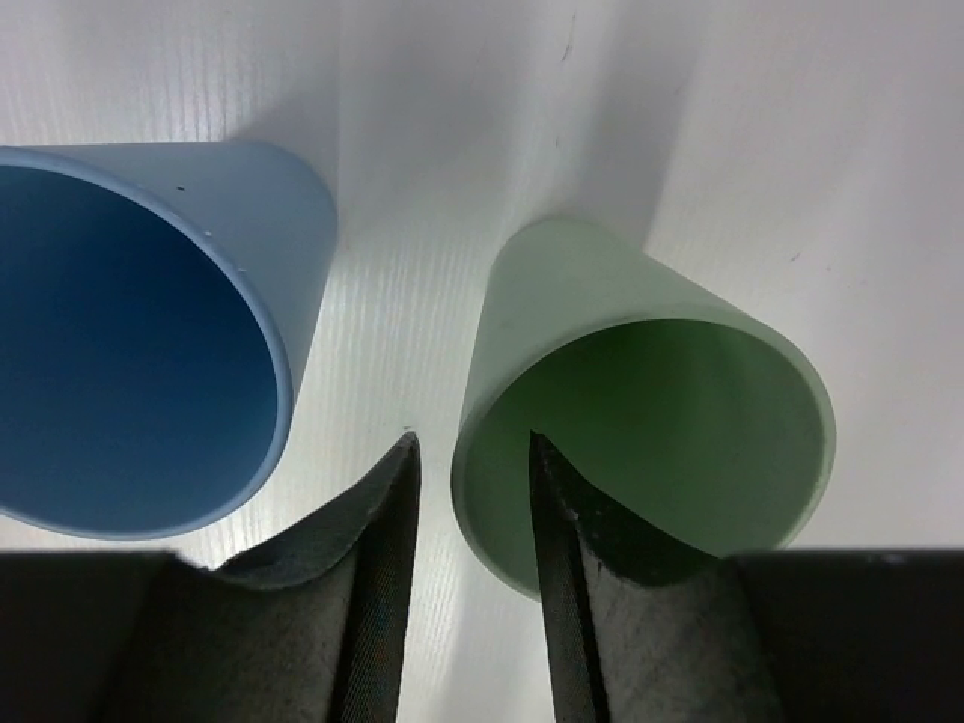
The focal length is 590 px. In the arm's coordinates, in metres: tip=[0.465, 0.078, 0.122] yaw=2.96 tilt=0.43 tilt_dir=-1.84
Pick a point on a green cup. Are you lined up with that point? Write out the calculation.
Green cup: at (684, 407)
Where the gripper would land: (471, 444)
Offset right in the image ~ 0.070 m
Offset up in the image ~ -0.012 m (measured parallel to the ground, though from here the point appears above the landing spot)
Image right, in the arm's axes = (cos(yaw), sin(yaw)) = (cos(2.96), sin(2.96)) = (-0.984, 0.181)
Image up, in the arm's axes = (-sin(yaw), cos(yaw)) = (-0.181, -0.984)
Move = offset right * image right + offset up * image up = 0.070 * (-0.984, 0.181) + (-0.012) * (-0.181, -0.984) = (-0.067, 0.024) m
New position = tip + move = (0.465, 0.078) + (-0.067, 0.024) = (0.398, 0.102) m
Length of the move = sqrt((-0.067)**2 + 0.024**2) = 0.071 m
Lined up (within 0.02 m)? 0.071 >= 0.02, so no
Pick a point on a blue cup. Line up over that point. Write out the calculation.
Blue cup: at (166, 264)
Where the gripper would land: (471, 444)
Offset right in the image ~ -0.106 m
Offset up in the image ~ 0.025 m
Image right, in the arm's axes = (cos(yaw), sin(yaw)) = (cos(2.96), sin(2.96)) = (-0.984, 0.181)
Image up, in the arm's axes = (-sin(yaw), cos(yaw)) = (-0.181, -0.984)
Move = offset right * image right + offset up * image up = -0.106 * (-0.984, 0.181) + 0.025 * (-0.181, -0.984) = (0.100, -0.044) m
New position = tip + move = (0.465, 0.078) + (0.100, -0.044) = (0.565, 0.034) m
Length of the move = sqrt(0.100**2 + (-0.044)**2) = 0.109 m
Already lined up (within 0.02 m)? 0.109 >= 0.02, so no
